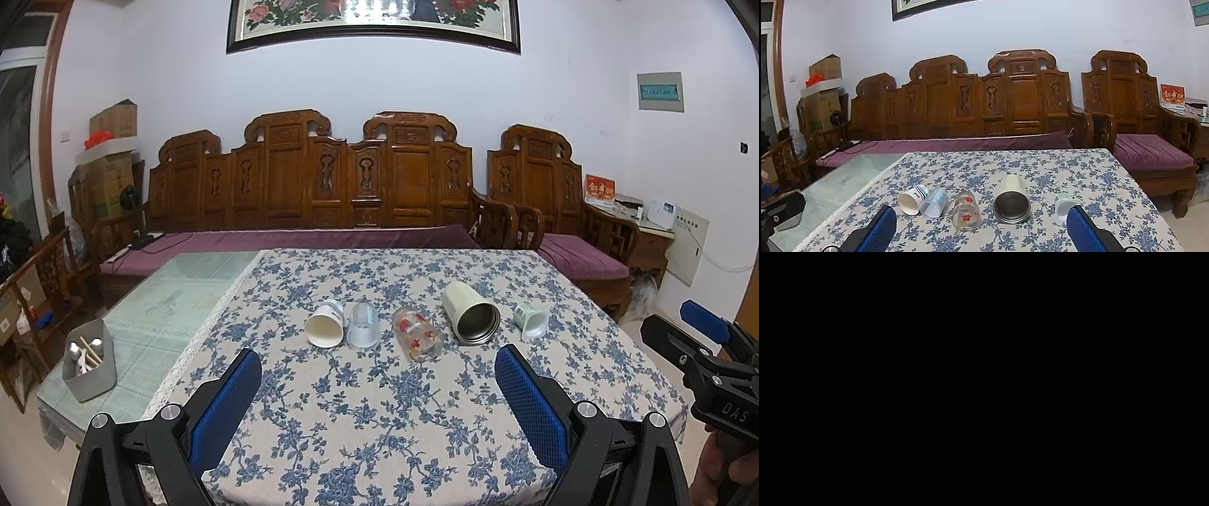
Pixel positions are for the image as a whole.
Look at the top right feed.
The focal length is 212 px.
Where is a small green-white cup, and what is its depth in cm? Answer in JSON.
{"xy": [1064, 205], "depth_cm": 45.8}
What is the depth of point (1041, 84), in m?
1.49
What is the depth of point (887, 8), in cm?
158.0
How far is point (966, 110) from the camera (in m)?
1.65
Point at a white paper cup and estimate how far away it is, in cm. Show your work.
Location: (912, 200)
Edges: (909, 189), (919, 210)
Size in pixels = sqrt((919 - 909)^2 + (210 - 189)^2) = 23 px
True size ≈ 6.3 cm
Distance from the camera = focal length * true size / size in pixels = 212 * 6.3 / 23 = 58.1 cm
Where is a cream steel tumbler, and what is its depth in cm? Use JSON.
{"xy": [1012, 200], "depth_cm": 48.5}
